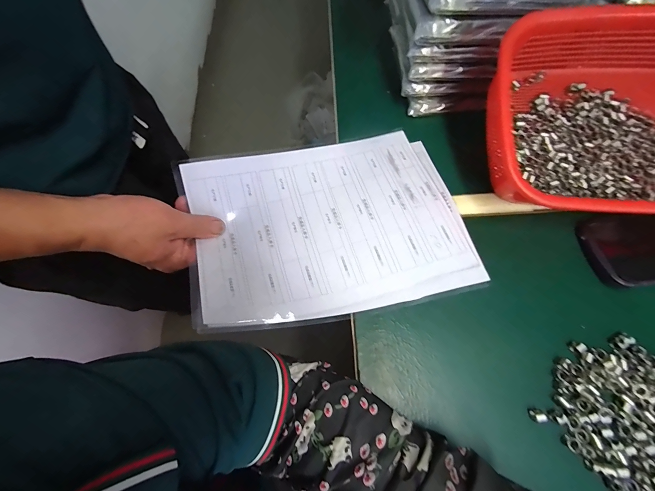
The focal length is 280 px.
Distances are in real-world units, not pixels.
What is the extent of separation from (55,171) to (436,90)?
18.42 inches

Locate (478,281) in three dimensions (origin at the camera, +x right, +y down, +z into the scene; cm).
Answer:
(16.3, 3.9, 30.5)

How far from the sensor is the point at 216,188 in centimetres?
33.4

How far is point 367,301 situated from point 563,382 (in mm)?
192

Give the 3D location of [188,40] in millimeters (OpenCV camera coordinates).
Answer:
(-684, -1009, 1388)

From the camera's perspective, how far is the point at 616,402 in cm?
25.5

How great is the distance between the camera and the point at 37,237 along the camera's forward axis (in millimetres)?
217

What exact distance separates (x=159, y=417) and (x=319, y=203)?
25.5cm

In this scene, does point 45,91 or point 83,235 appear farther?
point 45,91

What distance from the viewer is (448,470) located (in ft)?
0.628

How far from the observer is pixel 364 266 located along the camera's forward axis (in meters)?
0.316

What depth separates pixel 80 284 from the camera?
1.296ft

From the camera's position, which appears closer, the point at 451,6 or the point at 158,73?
the point at 451,6

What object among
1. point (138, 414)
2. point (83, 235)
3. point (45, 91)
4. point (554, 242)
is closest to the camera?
point (138, 414)

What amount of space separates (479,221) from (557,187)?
94mm

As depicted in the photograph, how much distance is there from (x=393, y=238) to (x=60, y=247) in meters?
0.311

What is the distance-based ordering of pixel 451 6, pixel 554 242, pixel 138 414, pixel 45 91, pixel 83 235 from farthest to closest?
1. pixel 554 242
2. pixel 451 6
3. pixel 45 91
4. pixel 83 235
5. pixel 138 414

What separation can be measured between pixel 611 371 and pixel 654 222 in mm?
197

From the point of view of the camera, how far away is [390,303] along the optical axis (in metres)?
0.298

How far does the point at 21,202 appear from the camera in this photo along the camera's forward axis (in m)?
0.215

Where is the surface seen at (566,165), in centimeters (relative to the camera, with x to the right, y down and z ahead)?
(27.6, -9.3, 32.5)

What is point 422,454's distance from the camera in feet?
0.646

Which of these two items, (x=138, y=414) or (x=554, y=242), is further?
(x=554, y=242)
